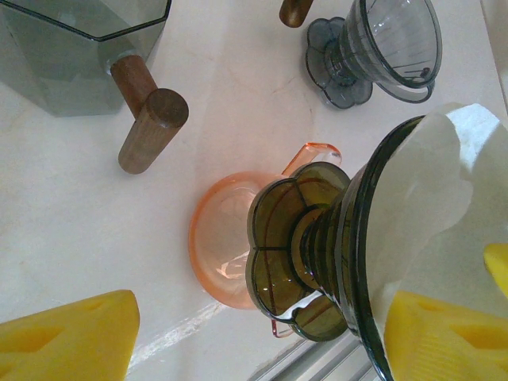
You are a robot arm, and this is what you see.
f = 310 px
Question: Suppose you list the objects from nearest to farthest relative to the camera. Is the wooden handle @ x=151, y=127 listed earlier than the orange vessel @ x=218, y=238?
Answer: yes

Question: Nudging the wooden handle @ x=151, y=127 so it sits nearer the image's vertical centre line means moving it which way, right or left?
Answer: right

